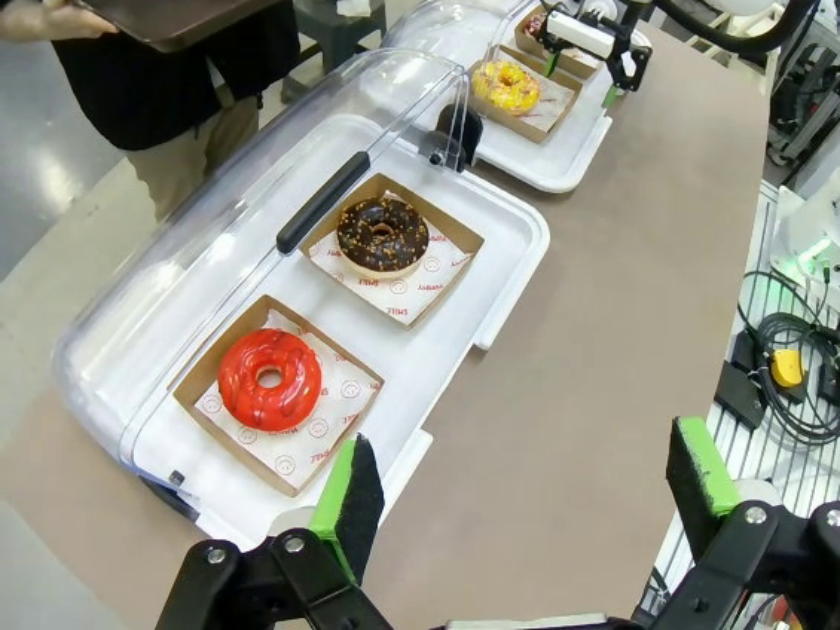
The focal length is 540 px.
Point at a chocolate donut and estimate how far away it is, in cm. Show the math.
Position in the image: (381, 232)
Endpoints: (338, 237), (428, 237)
Span in pixels = 428 - 338 = 90 px
True span ~ 9.1 cm
Depth = focal length * true span / span in pixels = 540 * 9.1 / 90 = 54.6 cm
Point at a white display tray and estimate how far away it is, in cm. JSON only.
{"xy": [418, 358], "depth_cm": 50.2}
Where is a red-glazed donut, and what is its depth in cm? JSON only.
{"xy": [275, 407], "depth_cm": 42.1}
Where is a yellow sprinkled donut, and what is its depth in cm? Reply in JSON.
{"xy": [500, 83], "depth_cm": 68.4}
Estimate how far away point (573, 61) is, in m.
0.748
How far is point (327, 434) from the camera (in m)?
0.448
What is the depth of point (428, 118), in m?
0.634
